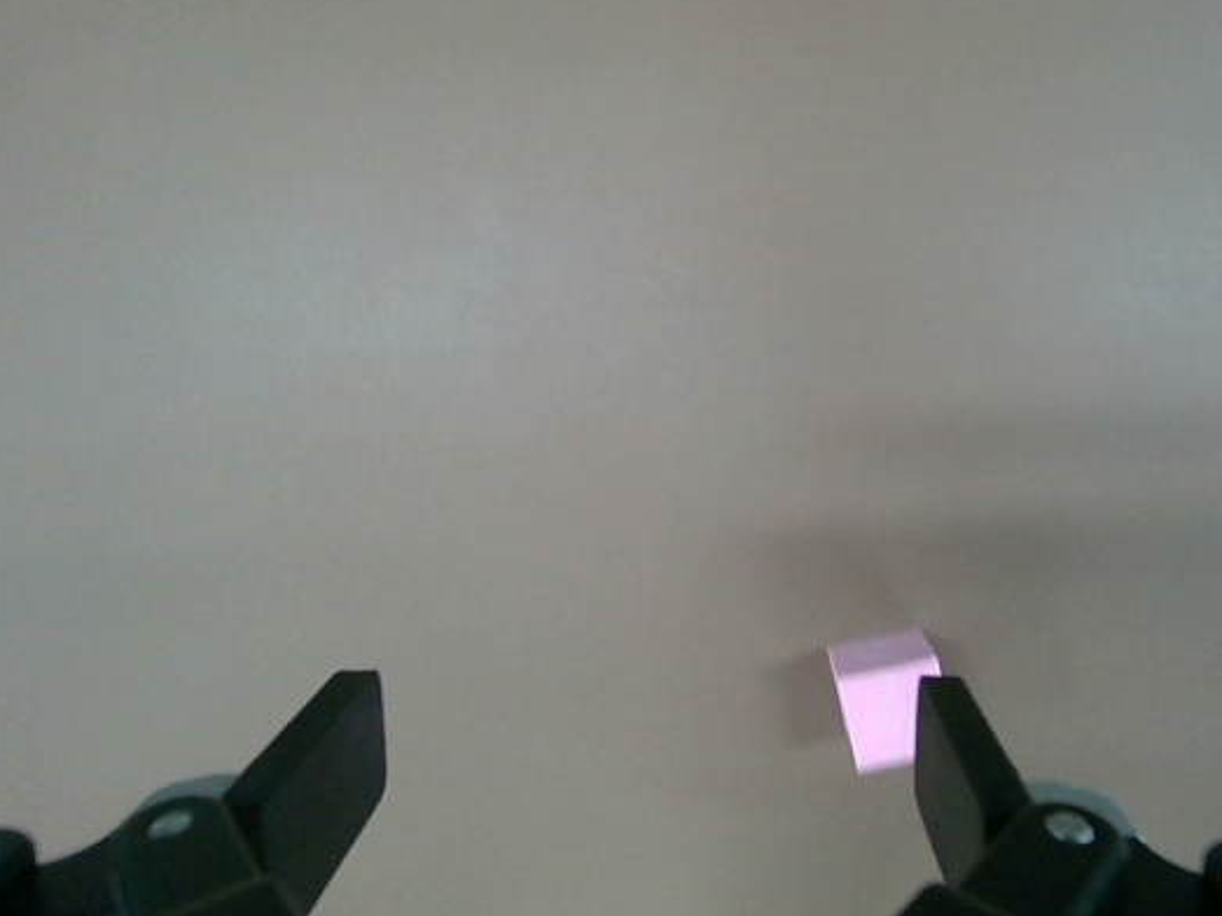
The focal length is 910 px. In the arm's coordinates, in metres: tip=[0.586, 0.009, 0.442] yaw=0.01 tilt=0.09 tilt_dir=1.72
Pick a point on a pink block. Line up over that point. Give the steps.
Pink block: pixel (877, 669)
Spot straight below the gripper: (701, 479)
Offset right in the picture: about 0.109 m
Offset up in the picture: about -0.116 m
Picture right, in the arm's axes = (cos(yaw), sin(yaw)) = (cos(0.01), sin(0.01)) = (1.000, 0.010)
Picture up, in the arm's axes = (-sin(yaw), cos(yaw)) = (-0.010, 1.000)
Move = offset right * picture right + offset up * picture up = 0.109 * (1.000, 0.010) + (-0.116) * (-0.010, 1.000) = (0.110, -0.115) m
New position = tip + move = (0.586, 0.009) + (0.110, -0.115) = (0.696, -0.106) m
Length of the move = sqrt(0.110^2 + (-0.115)^2) = 0.159 m
Lined up already (within 0.02 m)? 0.159 >= 0.02, so no
